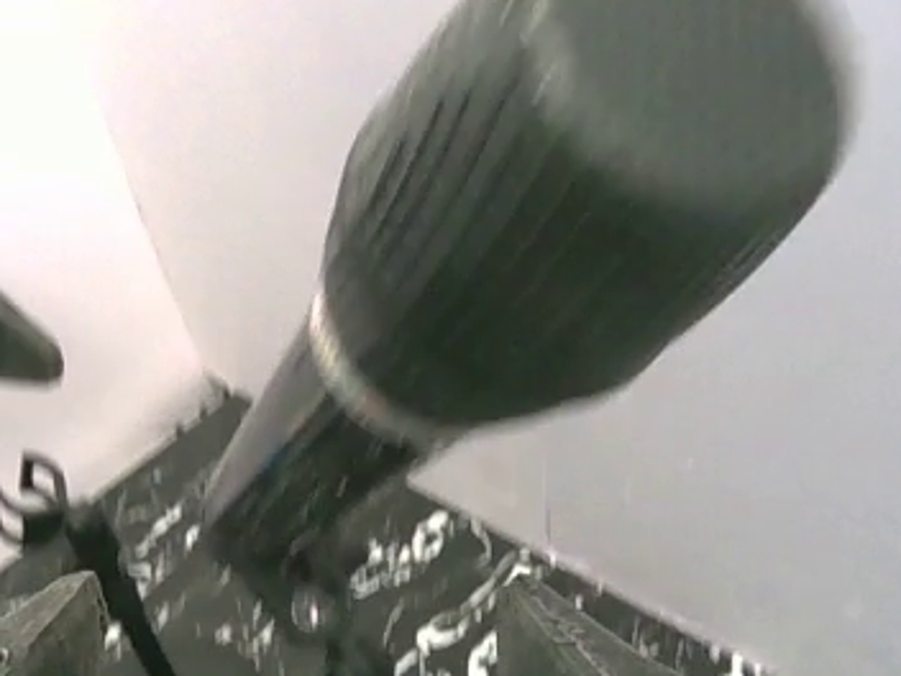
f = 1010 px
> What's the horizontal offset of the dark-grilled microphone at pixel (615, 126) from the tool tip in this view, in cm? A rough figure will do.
Right by 3 cm
